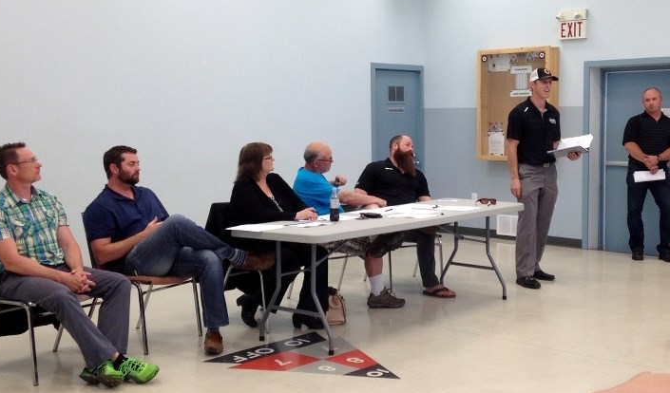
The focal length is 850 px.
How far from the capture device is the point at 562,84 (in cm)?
817

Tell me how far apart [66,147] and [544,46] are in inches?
179

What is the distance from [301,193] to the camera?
5.66 m

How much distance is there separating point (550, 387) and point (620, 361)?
2.09 ft

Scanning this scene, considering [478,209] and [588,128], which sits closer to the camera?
[478,209]

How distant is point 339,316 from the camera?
522cm

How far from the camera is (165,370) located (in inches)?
169

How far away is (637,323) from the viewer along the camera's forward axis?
5.20 m

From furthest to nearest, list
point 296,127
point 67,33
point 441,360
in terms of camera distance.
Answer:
1. point 296,127
2. point 67,33
3. point 441,360

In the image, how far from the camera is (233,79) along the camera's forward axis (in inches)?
288

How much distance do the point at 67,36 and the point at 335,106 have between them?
2.87m

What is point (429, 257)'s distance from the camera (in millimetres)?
6011

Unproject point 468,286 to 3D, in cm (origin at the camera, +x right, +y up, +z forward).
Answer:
(100, -67, 637)

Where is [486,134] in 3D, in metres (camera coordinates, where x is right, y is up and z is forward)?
(1.55, 0.64, 8.74)

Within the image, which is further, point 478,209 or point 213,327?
point 478,209

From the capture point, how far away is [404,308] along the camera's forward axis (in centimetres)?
566

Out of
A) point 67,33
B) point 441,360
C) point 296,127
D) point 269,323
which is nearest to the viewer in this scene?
point 441,360

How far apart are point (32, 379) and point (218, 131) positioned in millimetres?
3413

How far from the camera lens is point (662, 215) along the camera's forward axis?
7387mm

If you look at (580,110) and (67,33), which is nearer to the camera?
(67,33)

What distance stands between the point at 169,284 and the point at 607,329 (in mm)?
2583

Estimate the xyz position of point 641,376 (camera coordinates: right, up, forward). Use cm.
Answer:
(101, -60, 283)

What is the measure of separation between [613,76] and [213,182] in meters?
3.84
